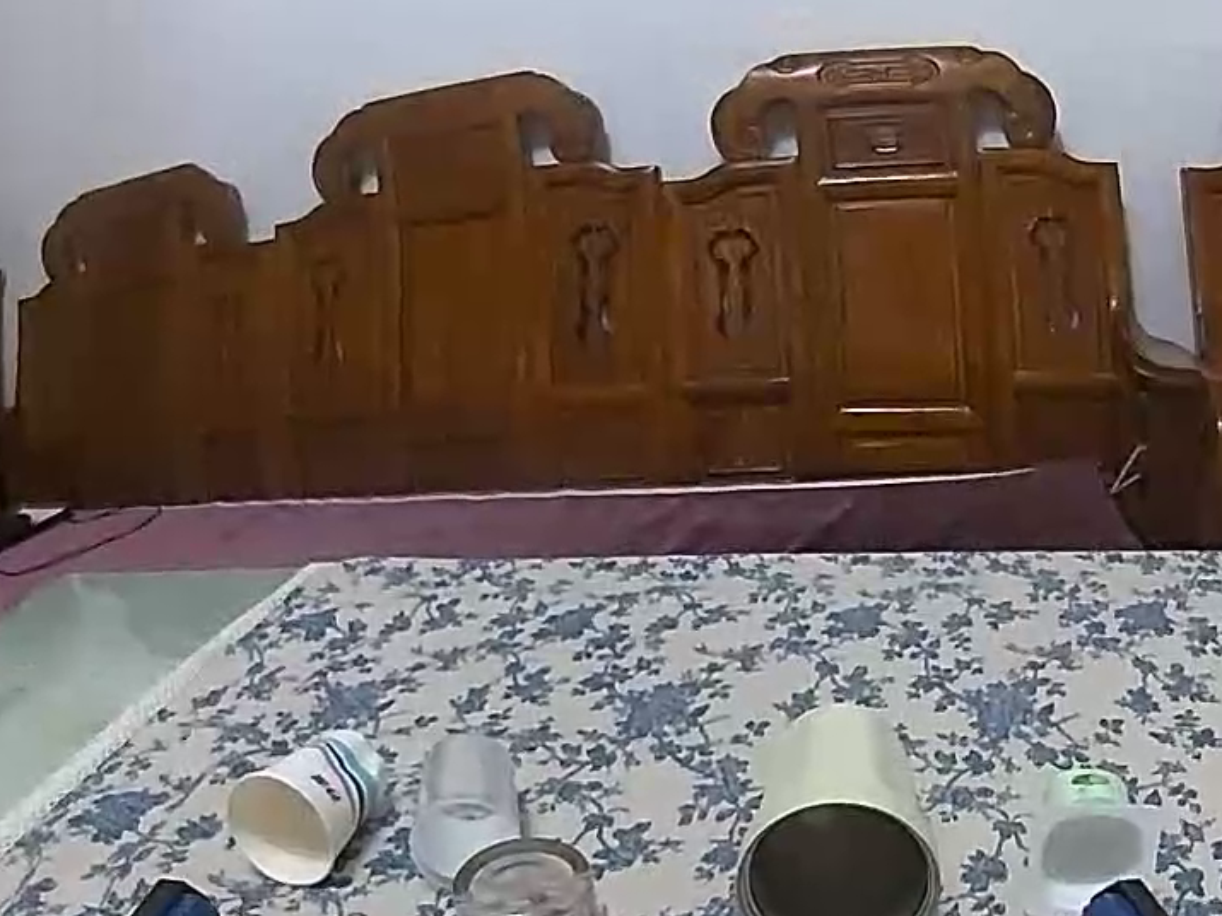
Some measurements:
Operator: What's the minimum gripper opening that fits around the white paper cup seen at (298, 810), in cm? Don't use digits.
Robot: Six centimetres
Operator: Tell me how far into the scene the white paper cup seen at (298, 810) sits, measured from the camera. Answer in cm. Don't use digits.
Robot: Fifty-four centimetres
